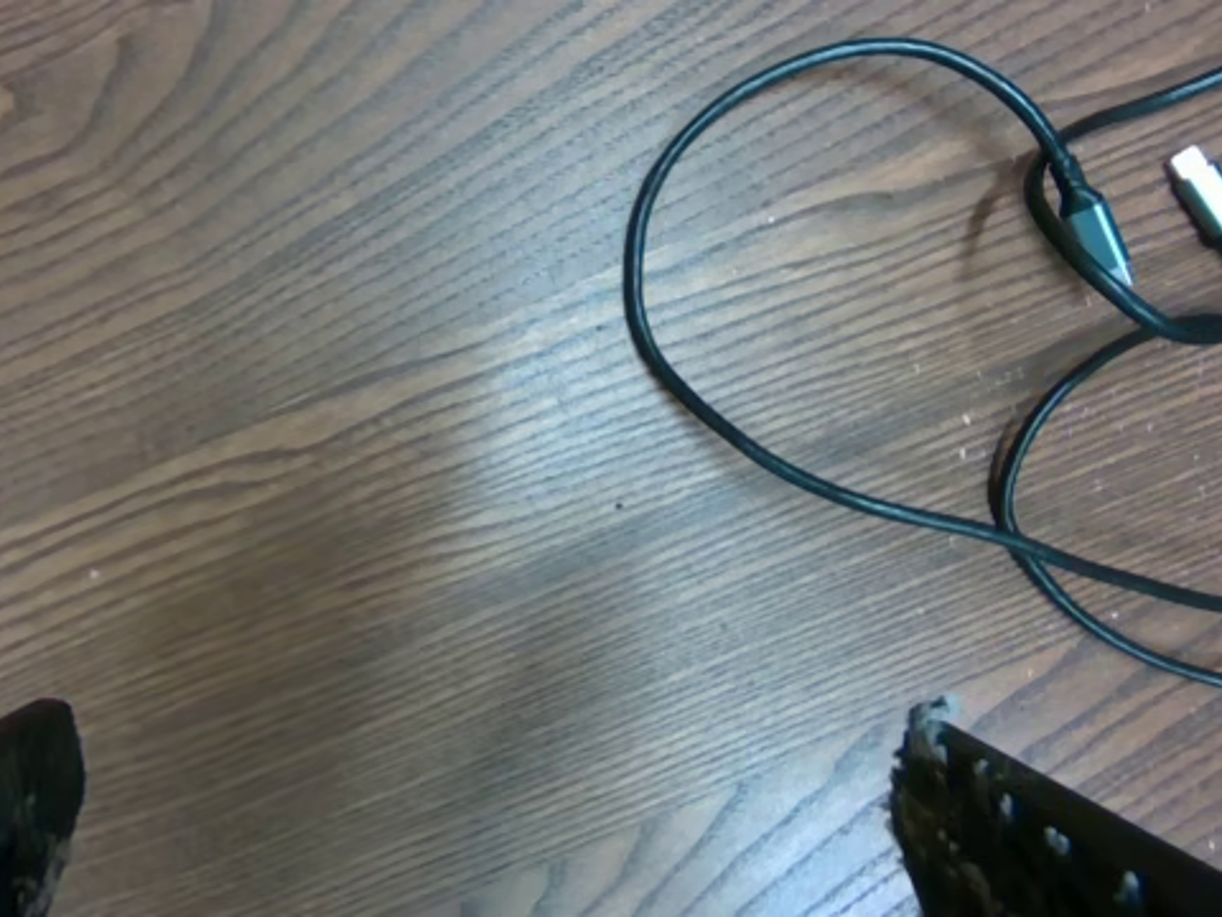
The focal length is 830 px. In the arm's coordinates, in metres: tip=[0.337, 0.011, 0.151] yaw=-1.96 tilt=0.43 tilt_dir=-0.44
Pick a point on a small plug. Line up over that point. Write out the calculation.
Small plug: pixel (1210, 199)
Going straight down, the gripper lands at: (488, 559)
Offset right in the image ~ 0.220 m
Offset up in the image ~ 0.113 m
Image right, in the arm's axes = (cos(yaw), sin(yaw)) = (cos(-1.96), sin(-1.96)) = (-0.379, -0.925)
Image up, in the arm's axes = (-sin(yaw), cos(yaw)) = (0.925, -0.379)
Move = offset right * image right + offset up * image up = 0.220 * (-0.379, -0.925) + 0.113 * (0.925, -0.379) = (0.021, -0.246) m
New position = tip + move = (0.337, 0.011) + (0.021, -0.246) = (0.358, -0.235) m
Length of the move = sqrt(0.021**2 + (-0.246)**2) = 0.247 m
Already lined up (within 0.02 m)? 0.247 >= 0.02, so no
